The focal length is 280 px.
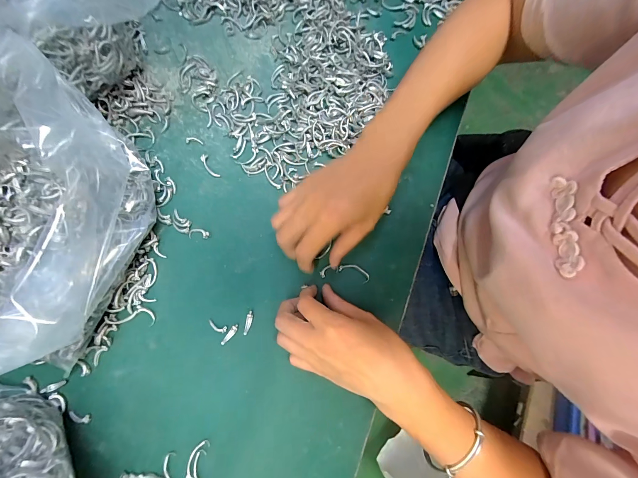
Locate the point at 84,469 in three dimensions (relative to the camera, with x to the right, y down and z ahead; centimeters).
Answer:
(-21.1, 20.7, 25.4)

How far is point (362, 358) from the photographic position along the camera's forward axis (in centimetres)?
22.2

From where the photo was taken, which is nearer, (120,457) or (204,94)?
(120,457)

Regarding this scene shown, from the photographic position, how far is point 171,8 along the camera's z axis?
37.1 cm

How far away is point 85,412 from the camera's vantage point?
0.264 meters

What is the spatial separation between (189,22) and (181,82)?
9.5 cm

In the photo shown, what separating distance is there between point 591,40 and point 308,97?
9.89 inches

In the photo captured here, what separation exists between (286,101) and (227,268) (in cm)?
20.7

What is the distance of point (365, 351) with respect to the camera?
22.2 centimetres

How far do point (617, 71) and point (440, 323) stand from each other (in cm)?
30.4

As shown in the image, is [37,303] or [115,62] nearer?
[37,303]

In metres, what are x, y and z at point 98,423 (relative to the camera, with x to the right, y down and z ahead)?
(-0.205, 0.171, 0.263)

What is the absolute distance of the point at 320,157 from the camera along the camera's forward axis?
1.063ft

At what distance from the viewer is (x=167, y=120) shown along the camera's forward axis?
332mm

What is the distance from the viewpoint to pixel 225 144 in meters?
0.328

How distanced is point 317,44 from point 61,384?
45.7cm

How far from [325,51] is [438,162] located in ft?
0.639

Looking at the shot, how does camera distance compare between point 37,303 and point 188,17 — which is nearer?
point 37,303

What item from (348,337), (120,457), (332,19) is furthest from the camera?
(332,19)

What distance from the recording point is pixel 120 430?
0.260m

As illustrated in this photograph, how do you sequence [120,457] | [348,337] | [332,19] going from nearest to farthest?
[348,337]
[120,457]
[332,19]

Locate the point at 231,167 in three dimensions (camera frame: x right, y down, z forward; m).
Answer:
(-0.100, -0.081, 0.321)

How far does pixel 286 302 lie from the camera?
10.64 inches
